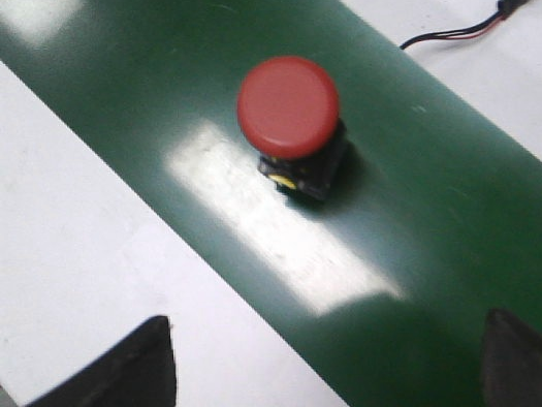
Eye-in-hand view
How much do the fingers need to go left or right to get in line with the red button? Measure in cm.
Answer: 1.8 centimetres left
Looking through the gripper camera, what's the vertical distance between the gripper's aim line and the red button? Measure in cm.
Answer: 4.5 centimetres up
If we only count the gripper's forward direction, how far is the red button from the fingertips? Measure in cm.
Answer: 9.5 centimetres
